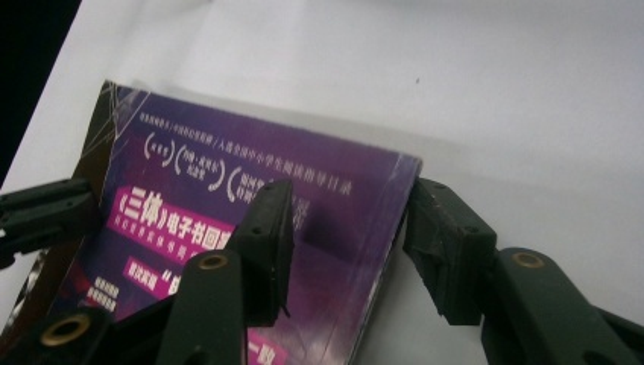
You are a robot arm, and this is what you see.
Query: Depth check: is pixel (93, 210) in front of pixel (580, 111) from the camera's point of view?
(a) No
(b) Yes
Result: (a) No
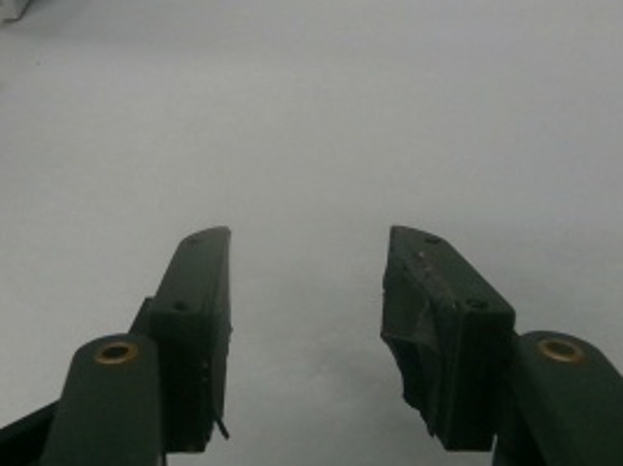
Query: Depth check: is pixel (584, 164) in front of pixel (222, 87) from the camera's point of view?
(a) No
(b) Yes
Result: (b) Yes
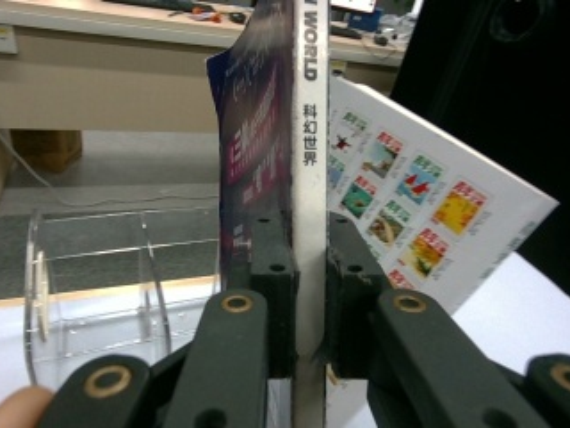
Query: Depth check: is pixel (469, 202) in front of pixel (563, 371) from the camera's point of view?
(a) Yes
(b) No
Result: (b) No
